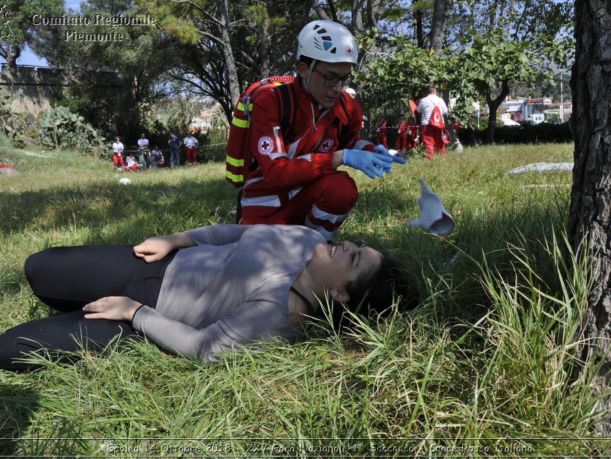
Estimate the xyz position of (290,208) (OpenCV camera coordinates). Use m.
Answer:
(-0.11, -0.15, 3.35)

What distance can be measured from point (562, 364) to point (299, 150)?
2.18m

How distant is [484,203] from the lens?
3.63m

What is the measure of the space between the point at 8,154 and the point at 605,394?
63.1 ft

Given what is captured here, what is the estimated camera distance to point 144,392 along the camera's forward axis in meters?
1.91

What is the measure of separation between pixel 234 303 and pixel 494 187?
320 centimetres

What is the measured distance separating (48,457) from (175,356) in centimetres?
68

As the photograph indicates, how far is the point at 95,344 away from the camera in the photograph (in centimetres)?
216

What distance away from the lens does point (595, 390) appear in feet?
4.59

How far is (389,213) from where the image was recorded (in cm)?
409

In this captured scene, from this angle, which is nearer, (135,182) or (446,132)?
(135,182)

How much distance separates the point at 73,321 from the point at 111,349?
0.76 feet

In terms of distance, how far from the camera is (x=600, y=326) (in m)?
1.45

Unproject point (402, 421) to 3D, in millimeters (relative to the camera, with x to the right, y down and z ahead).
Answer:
(311, 612, 1460)

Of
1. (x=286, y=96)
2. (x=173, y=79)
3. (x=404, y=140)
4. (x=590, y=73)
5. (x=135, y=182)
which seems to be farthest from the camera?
(x=173, y=79)

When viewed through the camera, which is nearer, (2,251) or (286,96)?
(286,96)

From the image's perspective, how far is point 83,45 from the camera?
2536 centimetres

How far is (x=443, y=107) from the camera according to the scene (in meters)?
10.2

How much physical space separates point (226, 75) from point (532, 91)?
2253 centimetres

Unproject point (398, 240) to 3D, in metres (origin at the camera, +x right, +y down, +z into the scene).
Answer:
(0.64, 0.07, 3.15)

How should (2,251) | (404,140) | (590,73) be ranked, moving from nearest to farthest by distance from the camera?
1. (590,73)
2. (2,251)
3. (404,140)

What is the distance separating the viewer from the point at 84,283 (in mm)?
2346

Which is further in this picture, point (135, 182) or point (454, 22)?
point (454, 22)
